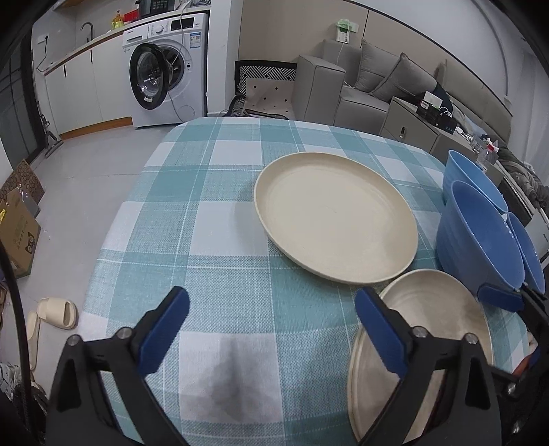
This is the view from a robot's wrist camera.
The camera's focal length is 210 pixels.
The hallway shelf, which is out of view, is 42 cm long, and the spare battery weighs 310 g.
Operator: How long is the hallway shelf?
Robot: The hallway shelf is 42 cm long.
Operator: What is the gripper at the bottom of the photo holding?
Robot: Nothing, it's empty.
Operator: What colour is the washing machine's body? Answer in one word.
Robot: White
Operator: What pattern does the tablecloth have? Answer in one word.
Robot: Checked
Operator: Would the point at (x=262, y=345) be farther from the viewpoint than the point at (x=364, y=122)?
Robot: No
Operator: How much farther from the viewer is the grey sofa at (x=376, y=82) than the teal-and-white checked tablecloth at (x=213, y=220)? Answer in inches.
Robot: 38.8 in
